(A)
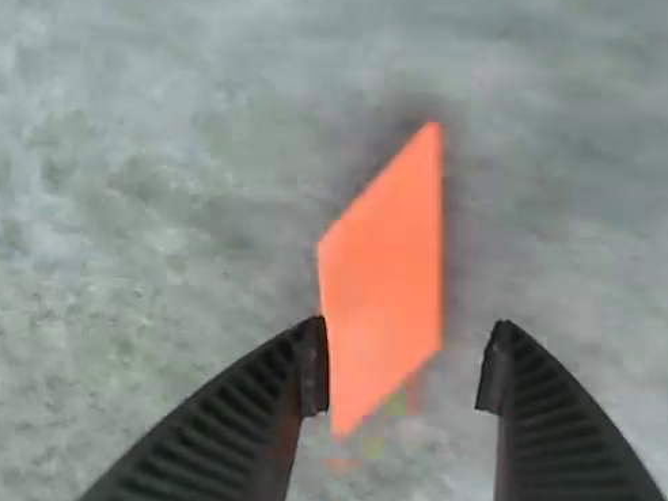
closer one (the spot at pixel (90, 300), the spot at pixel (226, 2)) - the spot at pixel (226, 2)
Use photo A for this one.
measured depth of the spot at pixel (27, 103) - 5 in
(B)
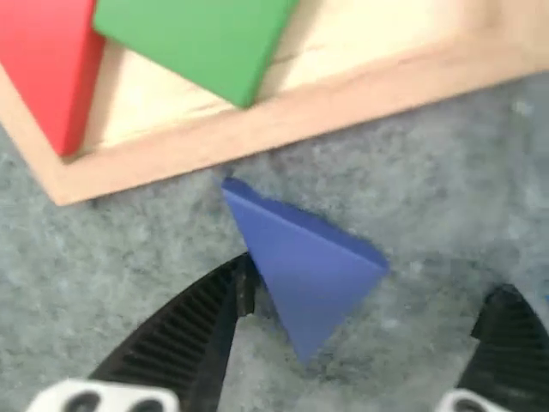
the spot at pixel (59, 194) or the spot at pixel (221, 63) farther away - the spot at pixel (59, 194)
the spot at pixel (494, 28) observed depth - 3 in
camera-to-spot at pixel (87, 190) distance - 4 in
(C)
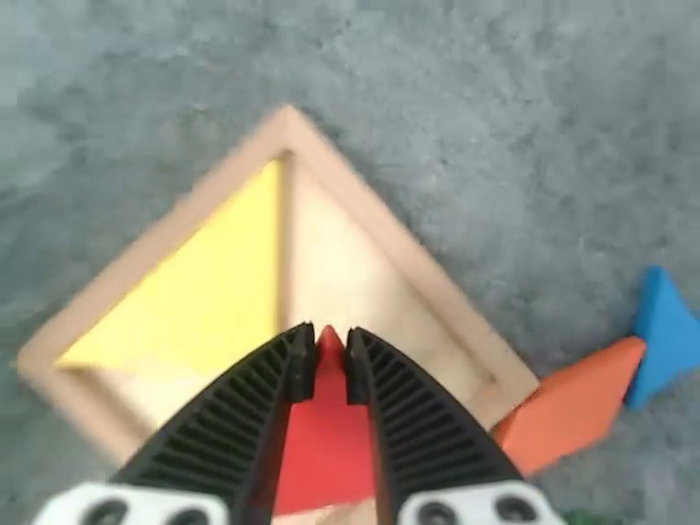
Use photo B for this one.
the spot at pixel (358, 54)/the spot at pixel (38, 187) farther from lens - the spot at pixel (38, 187)
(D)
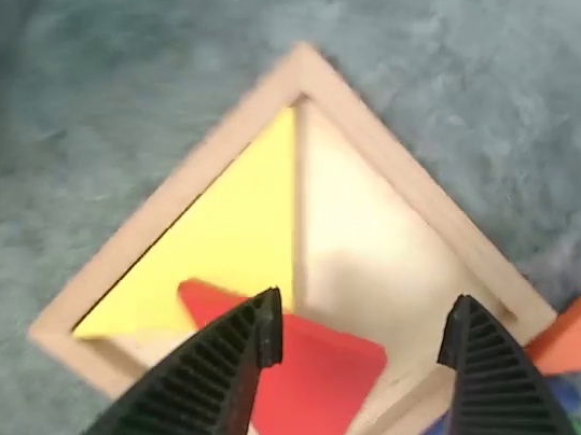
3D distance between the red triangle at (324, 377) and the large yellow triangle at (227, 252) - 2 in
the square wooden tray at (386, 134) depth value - 6 in
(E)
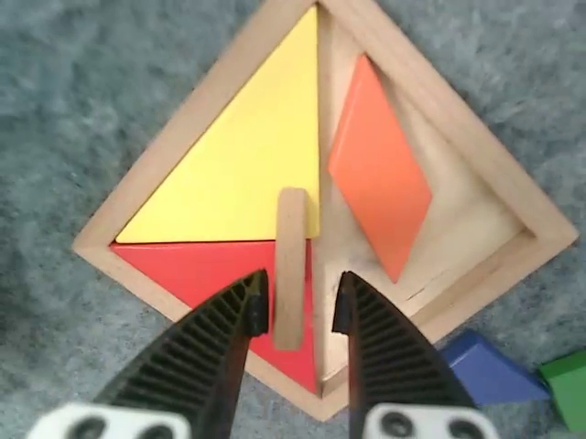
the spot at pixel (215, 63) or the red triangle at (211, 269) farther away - the red triangle at (211, 269)
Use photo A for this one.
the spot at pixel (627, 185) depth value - 5 in
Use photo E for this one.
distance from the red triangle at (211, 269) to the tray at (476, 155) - 4 in
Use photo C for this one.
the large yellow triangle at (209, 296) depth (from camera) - 6 in
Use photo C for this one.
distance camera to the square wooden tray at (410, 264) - 6 in
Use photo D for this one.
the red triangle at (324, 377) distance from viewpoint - 6 in
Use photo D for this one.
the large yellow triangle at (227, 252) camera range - 6 in
